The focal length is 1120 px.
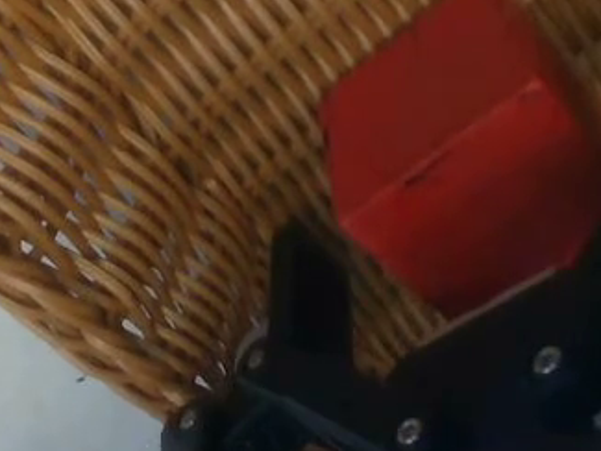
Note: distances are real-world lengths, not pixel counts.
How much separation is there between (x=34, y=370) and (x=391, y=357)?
10.6 cm

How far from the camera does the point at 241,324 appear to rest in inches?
11.04

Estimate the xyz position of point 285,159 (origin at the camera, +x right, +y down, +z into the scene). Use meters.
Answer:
(-0.004, -0.016, 0.279)

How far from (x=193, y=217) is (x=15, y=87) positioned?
0.05m

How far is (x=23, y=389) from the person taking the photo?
1.111ft

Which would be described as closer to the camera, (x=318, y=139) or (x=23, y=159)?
(x=23, y=159)

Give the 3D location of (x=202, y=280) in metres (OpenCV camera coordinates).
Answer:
(-0.024, 0.013, 0.274)

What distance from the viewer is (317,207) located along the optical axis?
11.35 inches

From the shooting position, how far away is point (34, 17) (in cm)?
25.2

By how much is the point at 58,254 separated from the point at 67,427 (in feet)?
0.40

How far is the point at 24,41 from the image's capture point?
0.25 metres

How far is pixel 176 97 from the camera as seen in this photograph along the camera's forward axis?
26.8cm

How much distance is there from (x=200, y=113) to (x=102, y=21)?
0.101 ft

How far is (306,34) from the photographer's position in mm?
260

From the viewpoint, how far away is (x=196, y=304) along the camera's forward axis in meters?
0.27

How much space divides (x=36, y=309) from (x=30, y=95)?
0.05 m

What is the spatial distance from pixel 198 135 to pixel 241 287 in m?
0.04

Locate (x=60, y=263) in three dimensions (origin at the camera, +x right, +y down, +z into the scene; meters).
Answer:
(-0.052, 0.008, 0.244)

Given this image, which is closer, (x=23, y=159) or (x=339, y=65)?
(x=23, y=159)

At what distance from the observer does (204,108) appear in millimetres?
269
